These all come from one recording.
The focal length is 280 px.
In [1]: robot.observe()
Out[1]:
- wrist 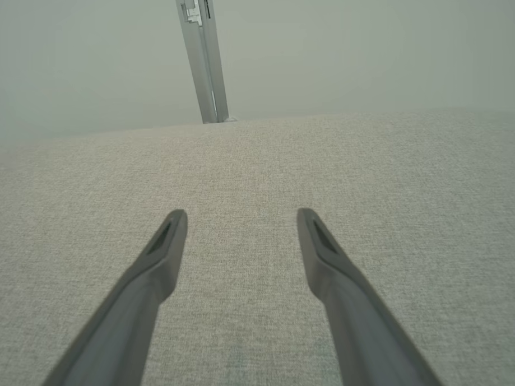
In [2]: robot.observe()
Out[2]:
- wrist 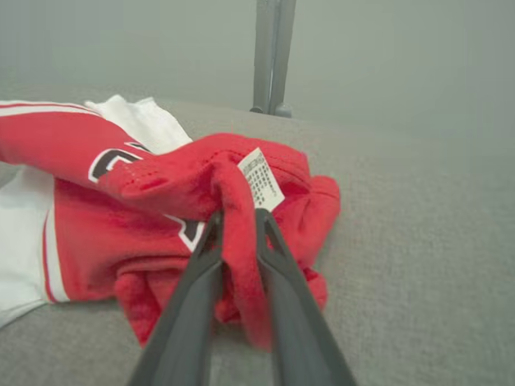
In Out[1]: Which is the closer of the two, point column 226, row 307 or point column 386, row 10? Of the two, point column 226, row 307 and point column 386, row 10, the one nearest the camera is point column 226, row 307.
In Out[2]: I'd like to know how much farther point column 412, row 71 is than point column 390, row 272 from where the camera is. The additional distance from the camera to point column 412, row 71, beyond point column 390, row 272, is 0.371 meters.
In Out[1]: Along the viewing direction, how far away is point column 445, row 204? Point column 445, row 204 appears at a camera distance of 0.231 meters.
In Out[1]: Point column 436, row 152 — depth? Seen from the camera, point column 436, row 152 lies at a depth of 0.292 meters.
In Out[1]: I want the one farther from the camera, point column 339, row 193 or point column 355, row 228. Comparing point column 355, row 228 and point column 339, row 193, the more distant object is point column 339, row 193.
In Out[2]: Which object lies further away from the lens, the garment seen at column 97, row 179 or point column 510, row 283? Comparing point column 510, row 283 and the garment seen at column 97, row 179, the more distant object is point column 510, row 283.
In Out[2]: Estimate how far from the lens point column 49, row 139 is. Point column 49, row 139 is at a depth of 0.136 meters.
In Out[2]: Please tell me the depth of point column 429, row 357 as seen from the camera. Seen from the camera, point column 429, row 357 lies at a depth of 0.142 meters.
